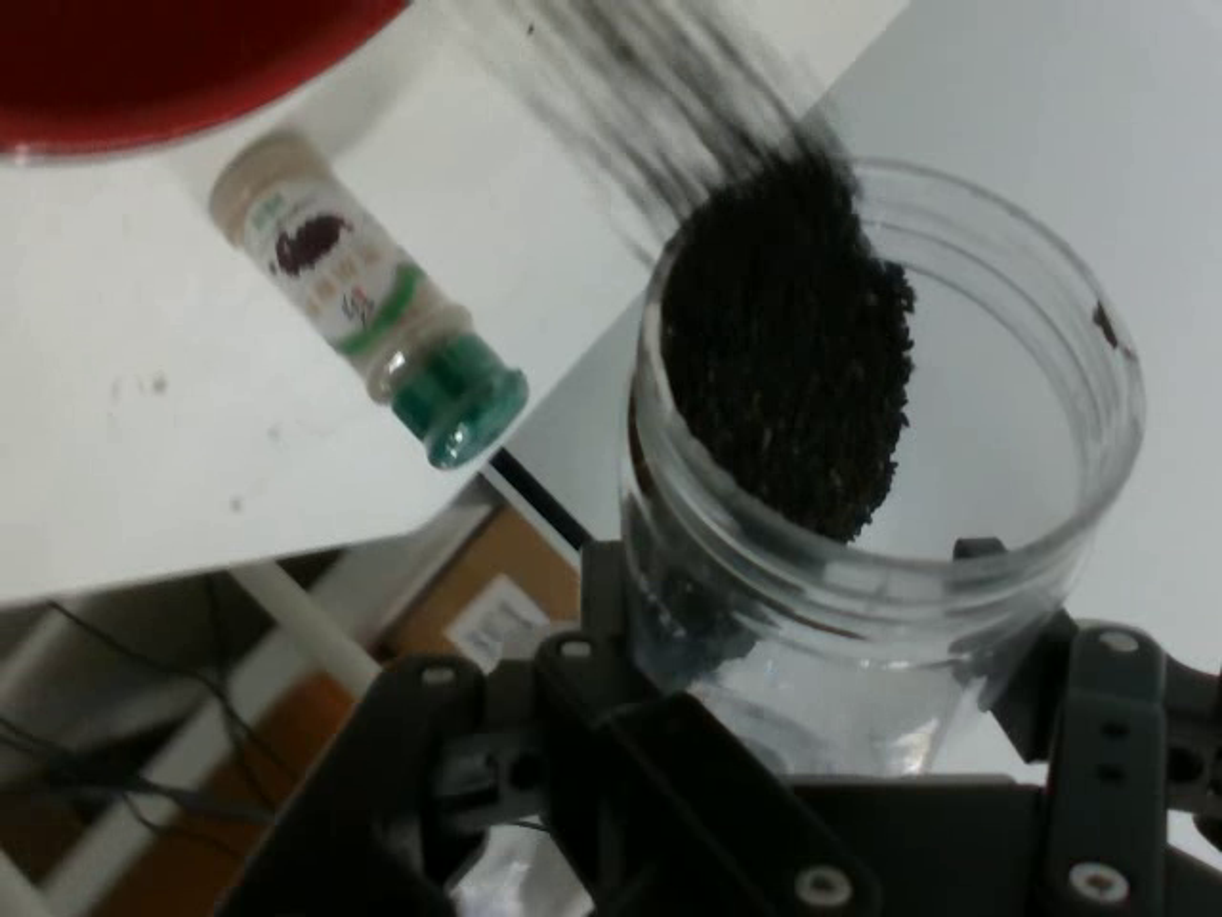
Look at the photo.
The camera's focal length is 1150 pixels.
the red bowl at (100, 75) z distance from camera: 19.5 cm.
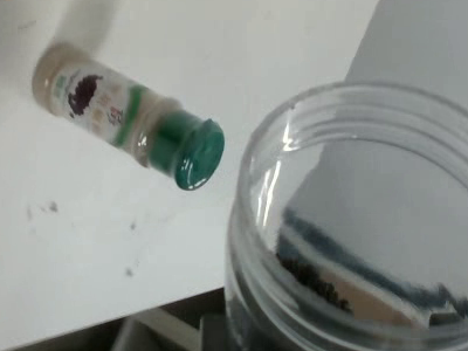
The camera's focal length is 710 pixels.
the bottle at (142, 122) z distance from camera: 34.9 cm.
